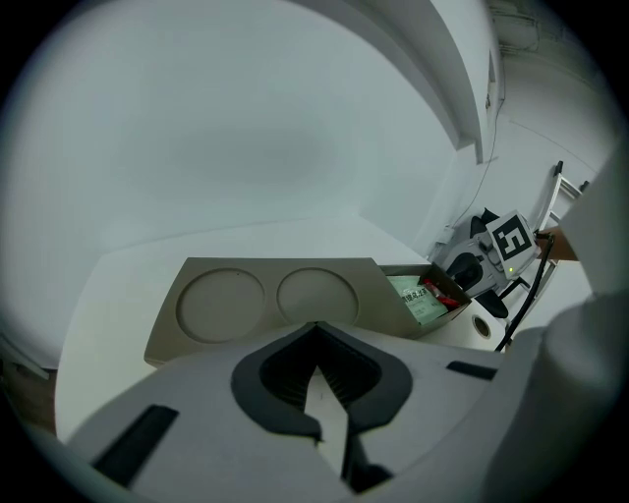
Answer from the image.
Q1. Estimate the camera's range to the tan box @ (265, 300). Answer in m. A rough figure will do.
A1. about 0.13 m

Q2. Does the surface at (302, 331) appear deeper in the image than the surface at (416, 209)?
A2. no

Q3. Can you tell how far the surface at (220, 322) is from the camera, in m? A rough figure will do.
A3. about 0.10 m

Q4. Please estimate how far the tan box @ (265, 300) lies from the surface at (380, 258). Answer in m. A rough figure will do.
A4. about 0.30 m

